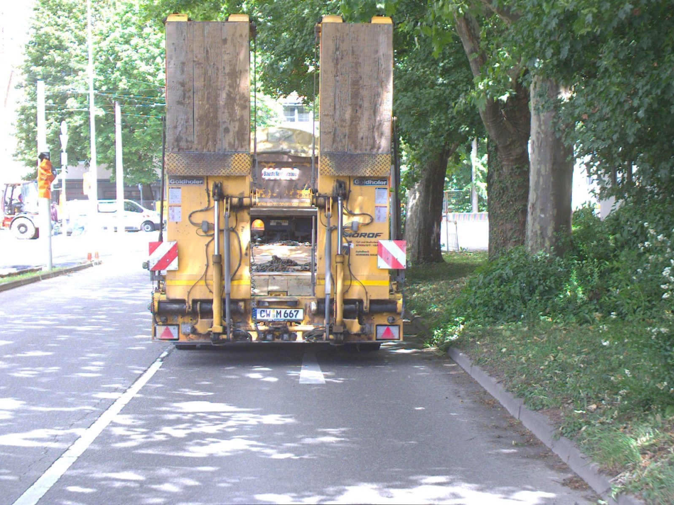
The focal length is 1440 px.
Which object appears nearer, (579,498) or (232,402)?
(579,498)

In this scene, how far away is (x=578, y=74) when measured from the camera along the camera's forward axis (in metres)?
10.2

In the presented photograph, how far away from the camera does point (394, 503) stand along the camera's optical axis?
303 inches

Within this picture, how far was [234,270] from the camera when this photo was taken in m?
13.9

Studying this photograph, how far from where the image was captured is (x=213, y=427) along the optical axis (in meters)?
10.5

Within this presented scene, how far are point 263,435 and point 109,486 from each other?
80.4 inches

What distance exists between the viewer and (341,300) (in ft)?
45.8

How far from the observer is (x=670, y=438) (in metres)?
7.92

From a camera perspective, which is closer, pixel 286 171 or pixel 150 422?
pixel 150 422

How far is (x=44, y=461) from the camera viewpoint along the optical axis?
8.87 meters

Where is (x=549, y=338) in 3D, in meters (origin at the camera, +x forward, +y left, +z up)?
(14.87, -2.18, -0.88)

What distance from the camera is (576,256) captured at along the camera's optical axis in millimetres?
17119

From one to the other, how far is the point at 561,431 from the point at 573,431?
0.16 m

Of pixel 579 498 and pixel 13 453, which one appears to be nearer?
pixel 579 498

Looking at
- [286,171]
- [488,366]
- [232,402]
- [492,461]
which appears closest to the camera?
[492,461]

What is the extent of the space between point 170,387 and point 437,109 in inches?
482

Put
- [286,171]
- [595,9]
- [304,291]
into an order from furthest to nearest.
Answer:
1. [286,171]
2. [304,291]
3. [595,9]

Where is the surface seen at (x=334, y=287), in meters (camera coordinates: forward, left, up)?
(13.99, 0.03, -0.34)

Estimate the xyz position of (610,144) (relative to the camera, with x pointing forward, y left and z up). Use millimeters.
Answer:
(9877, -1868, 735)

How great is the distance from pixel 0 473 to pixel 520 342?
290 inches

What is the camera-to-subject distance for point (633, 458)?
7.53 metres

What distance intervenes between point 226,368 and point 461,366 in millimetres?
2375

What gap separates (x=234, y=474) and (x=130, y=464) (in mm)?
694
